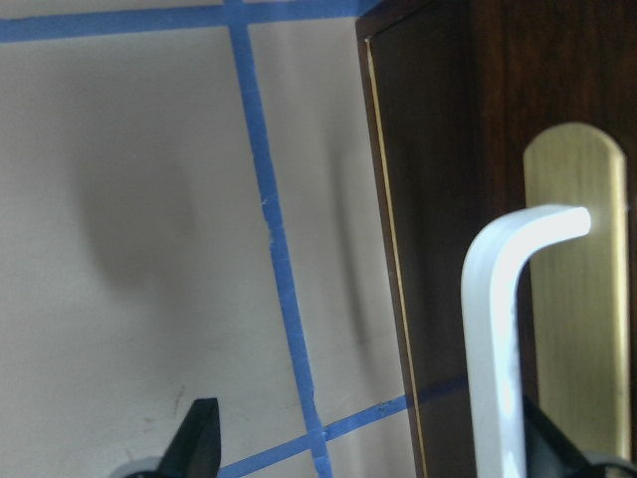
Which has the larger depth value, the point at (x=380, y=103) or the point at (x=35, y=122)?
point at (x=380, y=103)
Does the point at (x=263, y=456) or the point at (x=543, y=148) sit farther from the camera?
point at (x=263, y=456)
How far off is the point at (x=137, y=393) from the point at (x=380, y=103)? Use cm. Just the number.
19.9
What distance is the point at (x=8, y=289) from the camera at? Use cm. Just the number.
21.2
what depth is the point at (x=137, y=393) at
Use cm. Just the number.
23.9
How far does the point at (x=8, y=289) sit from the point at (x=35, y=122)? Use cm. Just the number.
7.7
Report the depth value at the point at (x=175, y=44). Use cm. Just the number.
22.4
